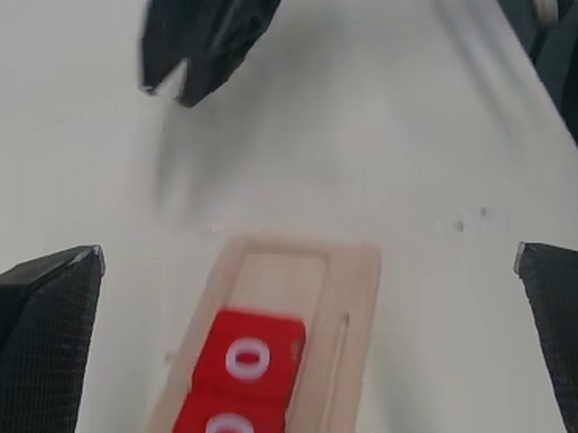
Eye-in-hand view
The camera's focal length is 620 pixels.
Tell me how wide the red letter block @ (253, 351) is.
roughly 0.028 metres
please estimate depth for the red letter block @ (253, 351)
That's 0.180 metres.
